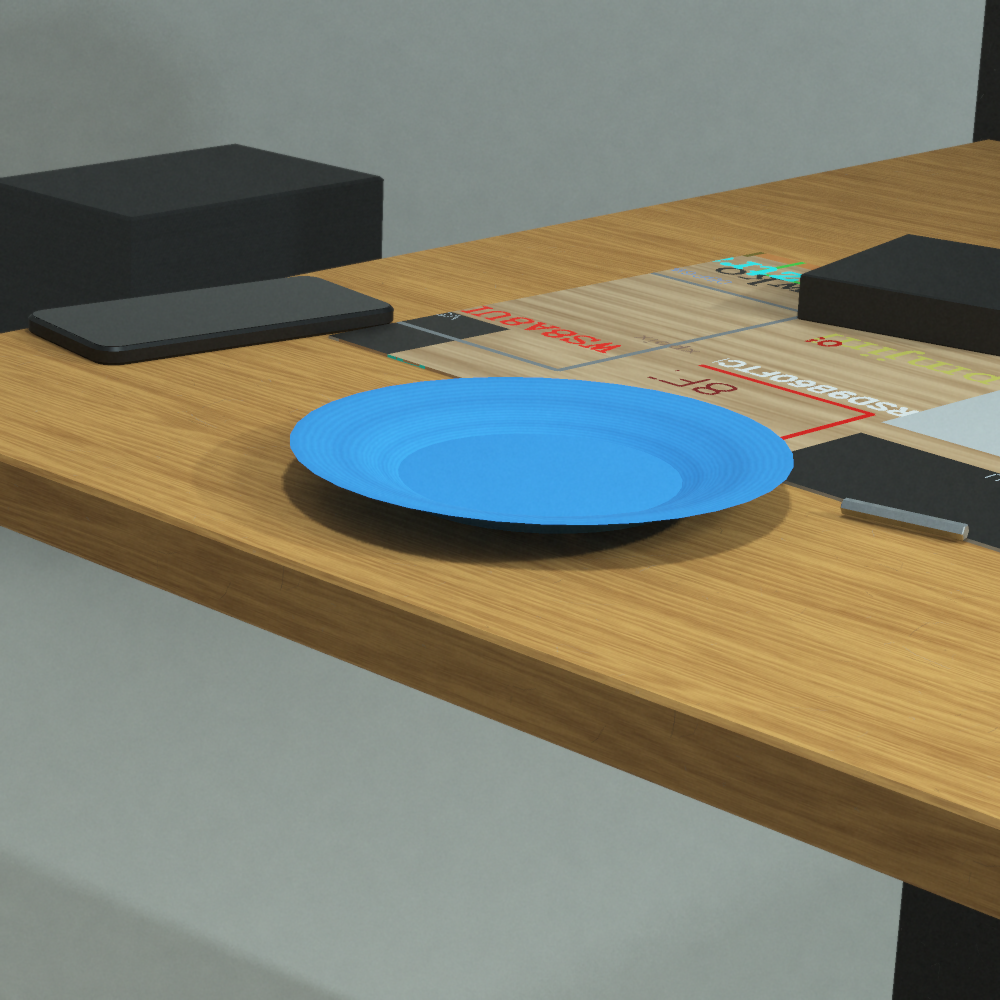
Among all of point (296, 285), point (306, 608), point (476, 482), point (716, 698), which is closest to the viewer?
point (716, 698)

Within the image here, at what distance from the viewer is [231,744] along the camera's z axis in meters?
2.80

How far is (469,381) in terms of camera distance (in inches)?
41.36

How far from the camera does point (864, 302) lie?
121.0cm

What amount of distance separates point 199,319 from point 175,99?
3367 millimetres

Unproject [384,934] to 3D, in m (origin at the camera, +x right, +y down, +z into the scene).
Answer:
(-0.104, 0.392, 2.406)

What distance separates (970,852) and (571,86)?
3.65 meters

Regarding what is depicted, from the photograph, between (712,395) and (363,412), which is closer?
(363,412)

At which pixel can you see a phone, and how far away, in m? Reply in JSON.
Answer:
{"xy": [208, 319], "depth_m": 1.162}

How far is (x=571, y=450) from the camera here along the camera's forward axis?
1.01 m

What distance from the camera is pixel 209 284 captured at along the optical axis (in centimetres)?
334.8

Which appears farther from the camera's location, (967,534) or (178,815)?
(178,815)

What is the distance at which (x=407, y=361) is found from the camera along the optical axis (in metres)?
1.14

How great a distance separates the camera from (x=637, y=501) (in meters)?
0.95

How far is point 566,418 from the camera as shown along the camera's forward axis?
103.2 centimetres

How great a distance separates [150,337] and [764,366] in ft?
0.86

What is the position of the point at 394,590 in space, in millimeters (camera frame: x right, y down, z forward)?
(-34, 29, 868)

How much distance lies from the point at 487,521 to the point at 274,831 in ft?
5.66
